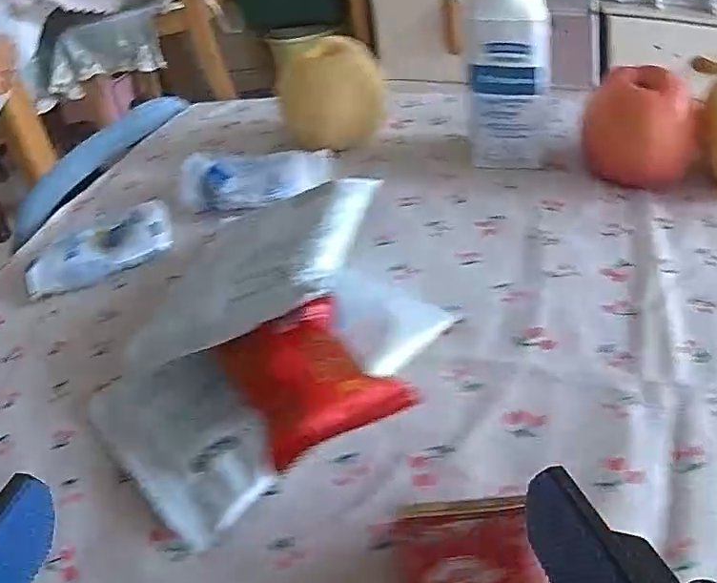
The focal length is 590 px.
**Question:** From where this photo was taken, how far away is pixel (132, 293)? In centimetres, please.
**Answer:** 31.2

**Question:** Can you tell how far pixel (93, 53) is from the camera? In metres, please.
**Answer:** 1.317

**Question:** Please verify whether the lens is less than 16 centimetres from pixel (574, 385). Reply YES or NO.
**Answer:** NO.

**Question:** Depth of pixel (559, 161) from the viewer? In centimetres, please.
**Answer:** 35.8

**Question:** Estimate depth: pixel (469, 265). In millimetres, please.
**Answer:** 291

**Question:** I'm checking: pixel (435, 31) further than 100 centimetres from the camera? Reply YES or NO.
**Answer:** YES.

